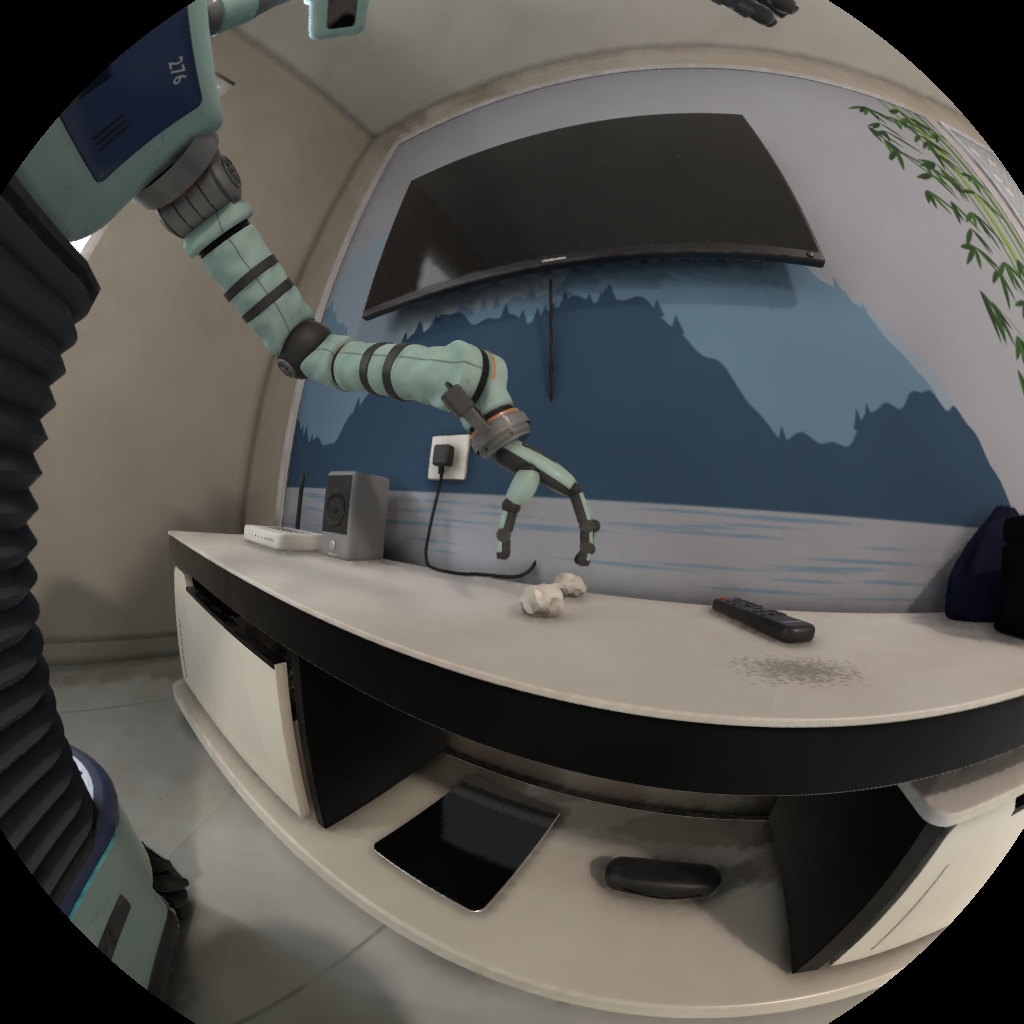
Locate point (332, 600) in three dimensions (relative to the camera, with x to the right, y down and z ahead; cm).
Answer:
(-17.3, 8.5, 31.3)

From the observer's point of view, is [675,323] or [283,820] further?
[675,323]

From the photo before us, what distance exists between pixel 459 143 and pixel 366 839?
1.827m

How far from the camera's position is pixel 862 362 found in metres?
0.359

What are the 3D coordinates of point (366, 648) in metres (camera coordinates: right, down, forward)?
(-0.109, 0.102, 0.244)

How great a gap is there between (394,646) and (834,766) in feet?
0.954

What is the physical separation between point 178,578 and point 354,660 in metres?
0.643

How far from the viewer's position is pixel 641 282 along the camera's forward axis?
20.97 inches

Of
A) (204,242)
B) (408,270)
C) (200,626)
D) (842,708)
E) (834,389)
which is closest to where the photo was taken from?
(842,708)

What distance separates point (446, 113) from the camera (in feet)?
2.948

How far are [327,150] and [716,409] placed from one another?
2.045 m

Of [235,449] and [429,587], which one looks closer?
[429,587]

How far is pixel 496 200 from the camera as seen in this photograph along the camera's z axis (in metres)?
0.597

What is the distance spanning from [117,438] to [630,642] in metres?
1.338

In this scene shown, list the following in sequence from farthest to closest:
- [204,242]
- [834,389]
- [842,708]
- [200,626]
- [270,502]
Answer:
[270,502]
[200,626]
[834,389]
[204,242]
[842,708]

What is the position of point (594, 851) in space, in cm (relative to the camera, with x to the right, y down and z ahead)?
(11.7, 48.0, 34.4)

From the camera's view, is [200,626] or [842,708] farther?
[200,626]

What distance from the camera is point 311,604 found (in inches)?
11.24

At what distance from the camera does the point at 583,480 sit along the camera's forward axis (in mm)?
558

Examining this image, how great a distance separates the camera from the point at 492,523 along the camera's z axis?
0.619 meters

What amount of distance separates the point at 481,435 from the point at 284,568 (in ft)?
1.090

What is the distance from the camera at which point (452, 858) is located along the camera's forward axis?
0.316m

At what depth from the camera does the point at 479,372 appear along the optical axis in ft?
1.115
